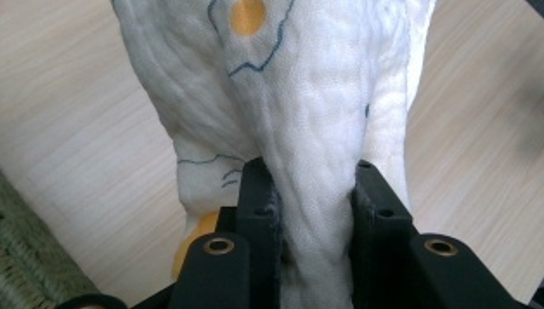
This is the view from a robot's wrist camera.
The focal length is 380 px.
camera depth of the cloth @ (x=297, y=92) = 8.1 cm.
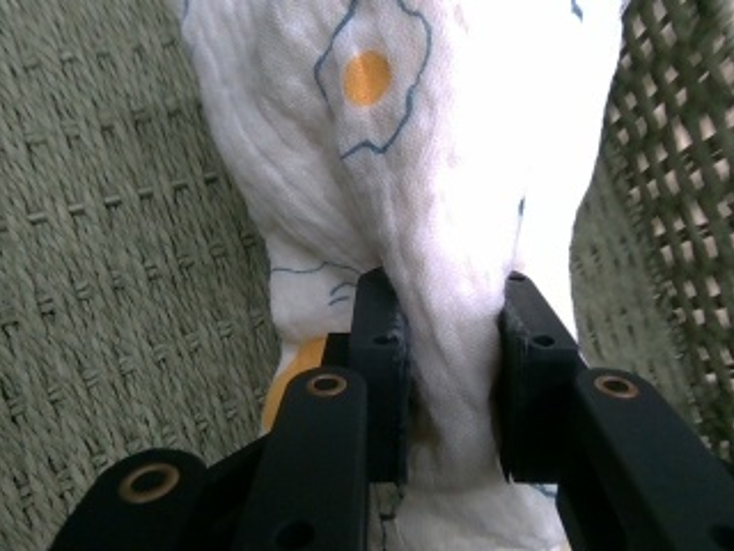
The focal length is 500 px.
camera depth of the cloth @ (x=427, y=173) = 8.3 cm.
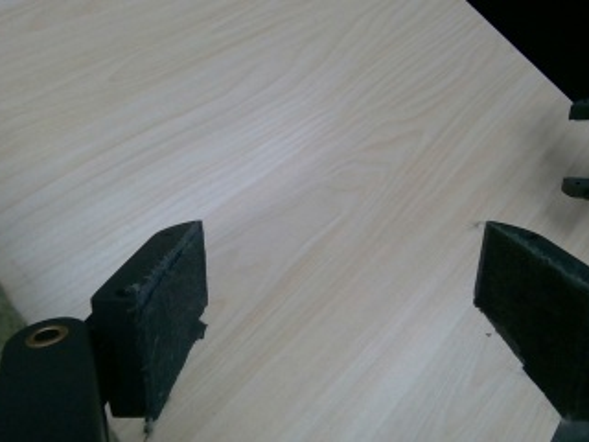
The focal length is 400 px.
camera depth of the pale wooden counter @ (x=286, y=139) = 32.8 cm.
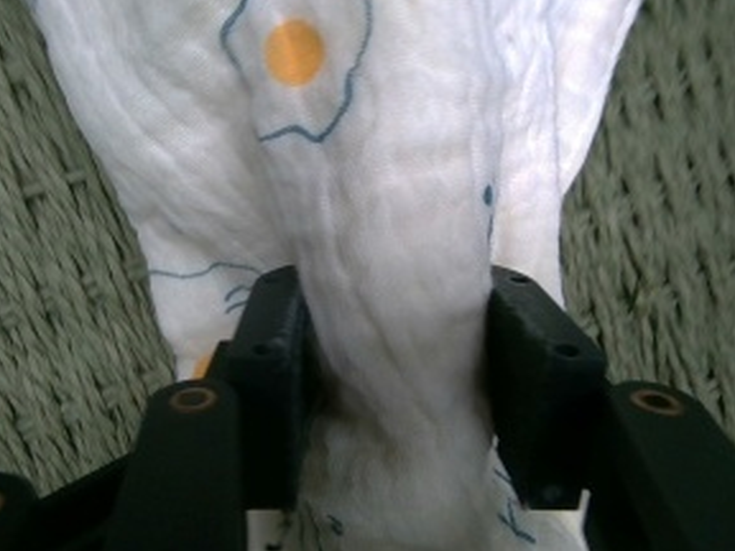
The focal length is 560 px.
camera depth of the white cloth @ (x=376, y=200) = 8.0 cm.
